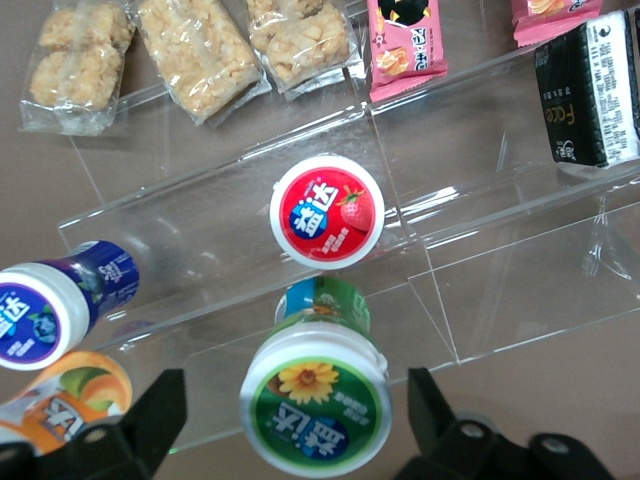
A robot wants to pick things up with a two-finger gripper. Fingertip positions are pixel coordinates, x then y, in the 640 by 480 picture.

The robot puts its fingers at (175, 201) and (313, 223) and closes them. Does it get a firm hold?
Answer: No

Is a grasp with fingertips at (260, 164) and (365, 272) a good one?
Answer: Yes

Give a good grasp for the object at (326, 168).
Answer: [[258, 195], [397, 218]]

